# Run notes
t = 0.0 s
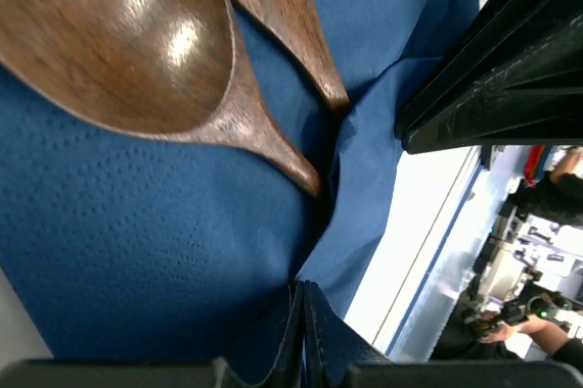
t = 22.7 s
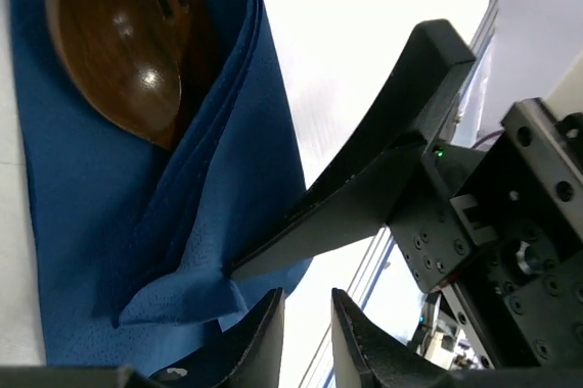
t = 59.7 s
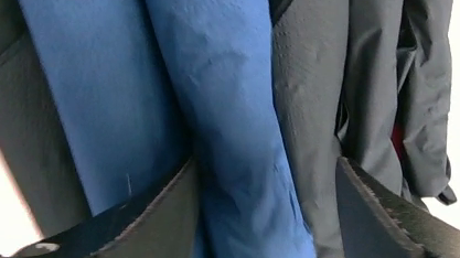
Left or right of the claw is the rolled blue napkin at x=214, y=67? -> left
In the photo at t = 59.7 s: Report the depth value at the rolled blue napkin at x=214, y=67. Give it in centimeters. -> approximately 12.5 cm
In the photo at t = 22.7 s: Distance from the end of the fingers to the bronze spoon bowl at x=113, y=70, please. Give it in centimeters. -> approximately 9.2 cm
